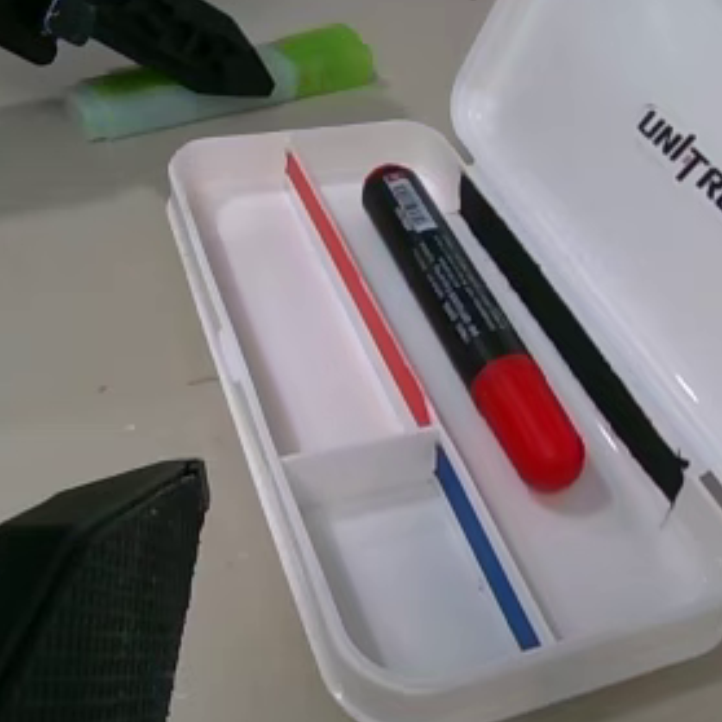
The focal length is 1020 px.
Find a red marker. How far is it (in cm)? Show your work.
Position in the image: (505, 384)
Opposite edges: (445, 344), (501, 311)
Size in the image = sqrt((501 - 445)^2 + (344 - 311)^2) = 65 px
Physical size: about 1.6 cm
Distance from the camera = focal length * physical size / size in the image = 1020 * 1.6 / 65 = 25.1 cm
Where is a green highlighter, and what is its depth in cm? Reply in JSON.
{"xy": [322, 60], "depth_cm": 37.9}
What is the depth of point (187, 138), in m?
0.345
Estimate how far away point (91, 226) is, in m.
0.301
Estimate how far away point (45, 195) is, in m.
0.312
